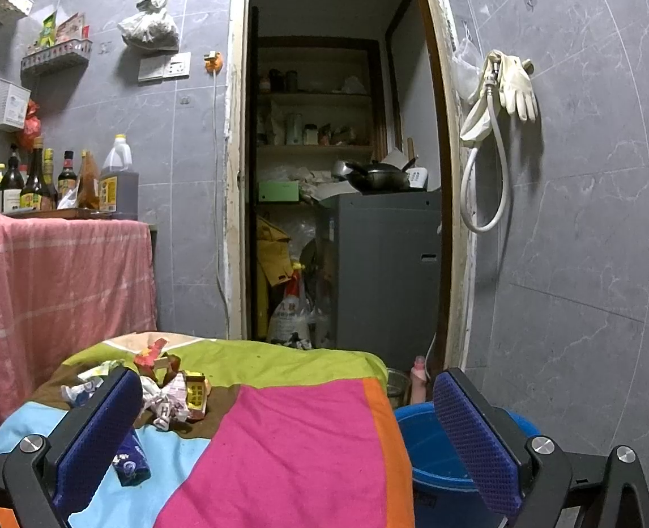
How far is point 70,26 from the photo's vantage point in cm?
73.0

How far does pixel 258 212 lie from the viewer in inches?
83.43

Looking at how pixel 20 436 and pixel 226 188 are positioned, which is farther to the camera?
pixel 226 188

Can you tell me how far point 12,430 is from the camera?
0.23 m

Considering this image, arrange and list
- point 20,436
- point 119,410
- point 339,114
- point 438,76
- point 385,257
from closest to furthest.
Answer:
point 119,410, point 20,436, point 438,76, point 385,257, point 339,114

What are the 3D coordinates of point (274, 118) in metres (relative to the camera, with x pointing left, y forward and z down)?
(0.310, 2.149, -0.961)

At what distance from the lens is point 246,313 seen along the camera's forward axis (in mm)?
1042

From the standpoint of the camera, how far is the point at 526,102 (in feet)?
2.40

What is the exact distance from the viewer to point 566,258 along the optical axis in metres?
0.71

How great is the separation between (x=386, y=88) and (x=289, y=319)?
162.8 centimetres

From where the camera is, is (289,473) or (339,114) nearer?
(289,473)

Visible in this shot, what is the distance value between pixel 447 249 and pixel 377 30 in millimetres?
1817

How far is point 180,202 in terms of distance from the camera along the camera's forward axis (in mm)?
925

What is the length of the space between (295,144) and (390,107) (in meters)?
0.68

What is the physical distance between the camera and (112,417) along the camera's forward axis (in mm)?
78

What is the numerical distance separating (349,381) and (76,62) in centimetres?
124.4

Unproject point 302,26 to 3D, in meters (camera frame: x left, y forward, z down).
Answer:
(0.104, 1.985, -1.621)

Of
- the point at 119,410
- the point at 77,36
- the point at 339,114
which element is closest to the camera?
the point at 119,410

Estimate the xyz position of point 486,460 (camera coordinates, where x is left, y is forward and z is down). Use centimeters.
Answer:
(-4.5, 7.5, 5.1)

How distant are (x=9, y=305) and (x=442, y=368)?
1196 millimetres

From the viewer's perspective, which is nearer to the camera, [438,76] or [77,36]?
[77,36]

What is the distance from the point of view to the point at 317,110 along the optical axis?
2.20 m

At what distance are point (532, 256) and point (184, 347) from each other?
0.90 metres
